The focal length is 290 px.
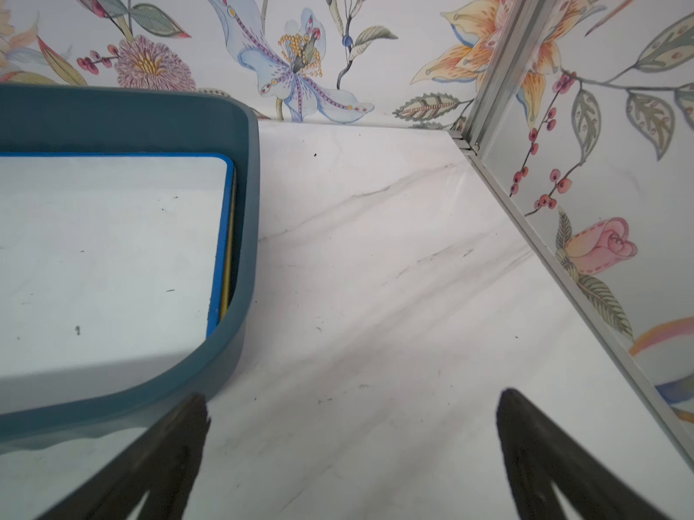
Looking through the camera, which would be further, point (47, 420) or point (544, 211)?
point (544, 211)

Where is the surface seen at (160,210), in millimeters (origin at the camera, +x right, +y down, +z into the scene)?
(-146, -36, 227)

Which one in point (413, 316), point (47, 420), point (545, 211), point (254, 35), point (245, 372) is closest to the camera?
point (47, 420)

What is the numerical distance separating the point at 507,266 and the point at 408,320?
127mm

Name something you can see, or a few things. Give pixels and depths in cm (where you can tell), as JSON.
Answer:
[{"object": "whiteboard", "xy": [76, 252], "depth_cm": 20.3}, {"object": "box wall", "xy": [248, 202]}]

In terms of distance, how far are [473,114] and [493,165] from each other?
0.088 m

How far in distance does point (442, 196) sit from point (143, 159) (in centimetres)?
30.9

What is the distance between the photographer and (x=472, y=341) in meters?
0.225

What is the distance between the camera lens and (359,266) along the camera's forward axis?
0.835 ft

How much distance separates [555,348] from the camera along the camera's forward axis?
231 millimetres

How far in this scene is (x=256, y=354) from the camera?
19.5cm

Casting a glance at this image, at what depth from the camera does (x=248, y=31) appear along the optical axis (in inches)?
13.48

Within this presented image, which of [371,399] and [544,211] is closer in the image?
[371,399]

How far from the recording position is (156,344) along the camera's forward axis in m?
0.173

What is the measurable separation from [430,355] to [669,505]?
14.9cm

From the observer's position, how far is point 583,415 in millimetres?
200

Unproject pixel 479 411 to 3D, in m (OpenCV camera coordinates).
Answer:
(0.087, 0.092, 0.192)

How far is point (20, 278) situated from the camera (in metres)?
0.190
